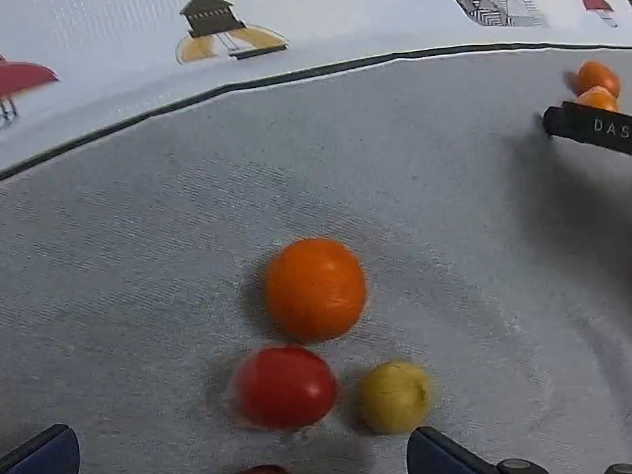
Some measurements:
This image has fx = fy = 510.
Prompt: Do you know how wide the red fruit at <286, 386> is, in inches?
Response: around 1.3 in

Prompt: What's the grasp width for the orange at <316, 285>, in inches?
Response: around 1.3 in

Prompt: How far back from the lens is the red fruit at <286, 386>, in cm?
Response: around 15.0 cm

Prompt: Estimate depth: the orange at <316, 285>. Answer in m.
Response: around 0.163 m

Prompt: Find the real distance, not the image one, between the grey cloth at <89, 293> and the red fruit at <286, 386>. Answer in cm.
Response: around 7.7 cm

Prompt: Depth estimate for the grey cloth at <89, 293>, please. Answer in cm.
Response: around 17.4 cm

